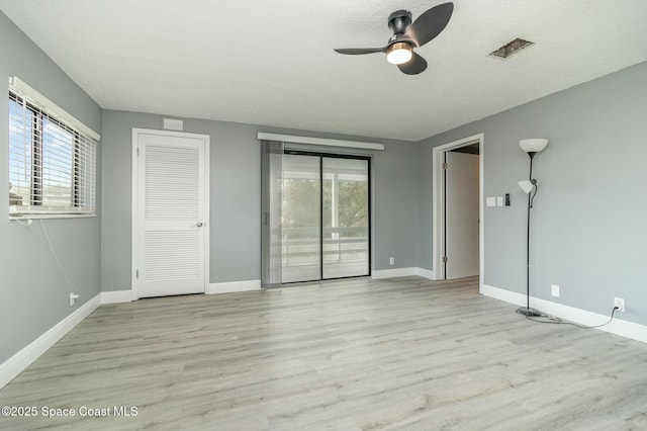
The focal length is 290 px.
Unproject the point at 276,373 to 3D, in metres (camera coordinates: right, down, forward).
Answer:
(-0.33, 1.12, 2.08)

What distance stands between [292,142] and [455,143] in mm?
2525

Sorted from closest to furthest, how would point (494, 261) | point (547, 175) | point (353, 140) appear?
point (547, 175) → point (494, 261) → point (353, 140)

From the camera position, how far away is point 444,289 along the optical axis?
14.2 feet

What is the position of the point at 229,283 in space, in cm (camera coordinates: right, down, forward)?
(-135, 99, 423)

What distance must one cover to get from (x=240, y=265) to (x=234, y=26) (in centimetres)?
308

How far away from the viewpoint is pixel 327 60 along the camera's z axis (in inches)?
99.6

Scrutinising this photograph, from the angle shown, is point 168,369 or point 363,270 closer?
point 168,369

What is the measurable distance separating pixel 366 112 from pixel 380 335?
2.72m

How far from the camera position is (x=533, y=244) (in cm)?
347

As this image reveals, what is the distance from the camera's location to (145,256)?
153 inches

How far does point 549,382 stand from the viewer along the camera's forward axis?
196 centimetres

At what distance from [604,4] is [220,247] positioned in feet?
14.4

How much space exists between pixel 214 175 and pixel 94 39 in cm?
208

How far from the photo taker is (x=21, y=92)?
206 cm

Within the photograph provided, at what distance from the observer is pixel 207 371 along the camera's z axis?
211cm

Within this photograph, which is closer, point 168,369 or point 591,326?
point 168,369

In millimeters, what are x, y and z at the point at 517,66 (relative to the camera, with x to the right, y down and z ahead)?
(1745, -1344, 2637)

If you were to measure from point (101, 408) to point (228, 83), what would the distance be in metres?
2.80

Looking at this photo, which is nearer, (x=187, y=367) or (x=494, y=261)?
(x=187, y=367)

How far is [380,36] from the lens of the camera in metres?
2.21

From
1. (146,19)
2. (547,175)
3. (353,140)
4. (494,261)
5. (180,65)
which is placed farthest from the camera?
(353,140)

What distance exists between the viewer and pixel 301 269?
15.6 feet
